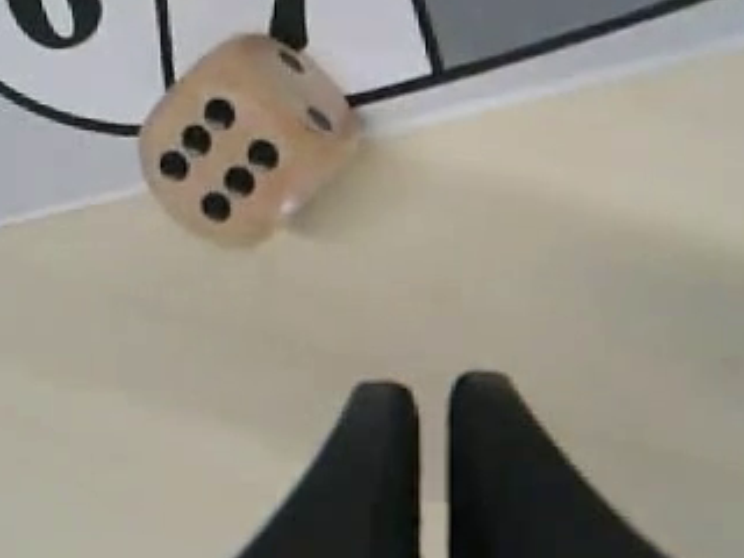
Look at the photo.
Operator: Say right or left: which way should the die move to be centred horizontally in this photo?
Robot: right
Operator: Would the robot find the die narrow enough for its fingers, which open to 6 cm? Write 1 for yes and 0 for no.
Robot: 1
